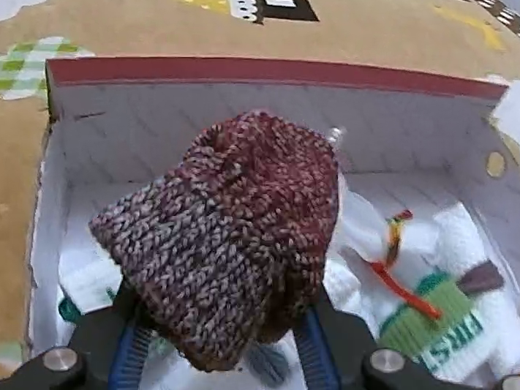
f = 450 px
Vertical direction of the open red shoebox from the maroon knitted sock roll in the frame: up
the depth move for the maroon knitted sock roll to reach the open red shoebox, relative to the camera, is farther
